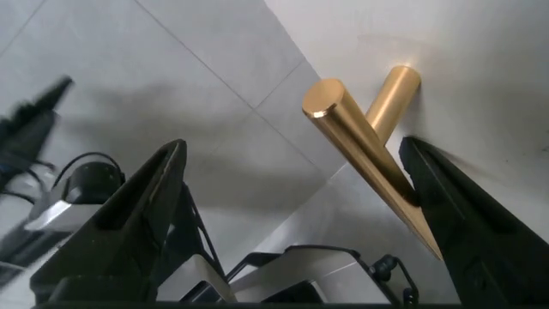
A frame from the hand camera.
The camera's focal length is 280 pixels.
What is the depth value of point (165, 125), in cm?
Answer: 64.8 cm
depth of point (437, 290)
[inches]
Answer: 23.7 in
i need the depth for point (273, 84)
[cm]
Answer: 66.2 cm
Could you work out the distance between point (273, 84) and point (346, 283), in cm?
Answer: 45.3 cm
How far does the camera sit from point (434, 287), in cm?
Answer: 60.6 cm
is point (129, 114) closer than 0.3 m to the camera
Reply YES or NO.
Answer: NO
